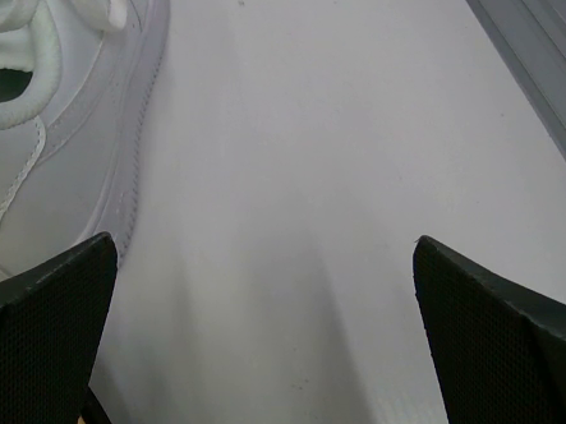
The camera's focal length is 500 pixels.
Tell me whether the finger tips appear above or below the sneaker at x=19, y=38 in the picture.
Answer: below
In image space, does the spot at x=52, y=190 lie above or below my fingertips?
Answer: above
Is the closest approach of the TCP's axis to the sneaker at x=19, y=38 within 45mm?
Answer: no
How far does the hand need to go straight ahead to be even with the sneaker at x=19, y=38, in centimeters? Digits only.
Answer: 8.1
